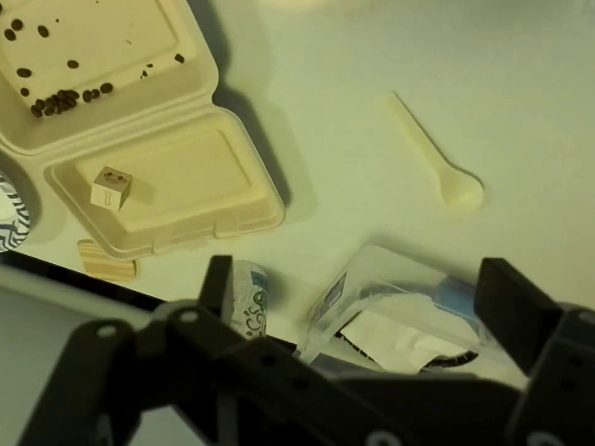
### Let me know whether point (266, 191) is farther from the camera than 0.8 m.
no

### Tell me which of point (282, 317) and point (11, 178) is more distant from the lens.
point (282, 317)

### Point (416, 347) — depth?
0.584 m

